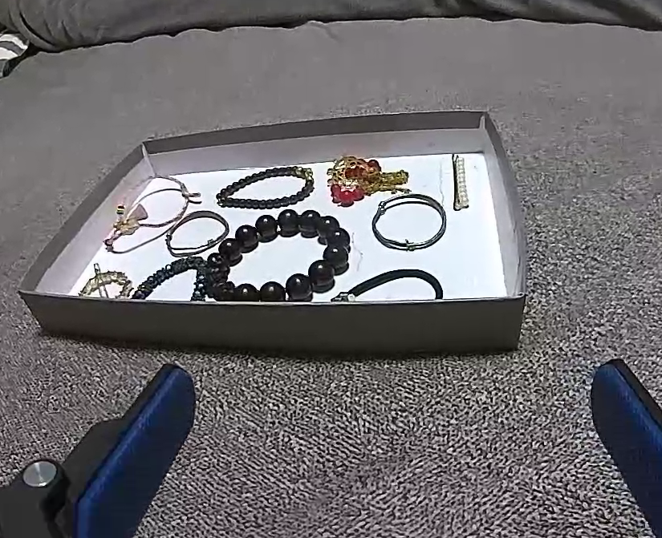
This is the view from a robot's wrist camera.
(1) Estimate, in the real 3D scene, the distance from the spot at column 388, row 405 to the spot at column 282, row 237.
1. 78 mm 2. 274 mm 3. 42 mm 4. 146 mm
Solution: 4. 146 mm
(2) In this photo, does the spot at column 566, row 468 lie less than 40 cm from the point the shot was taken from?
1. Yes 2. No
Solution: 1. Yes
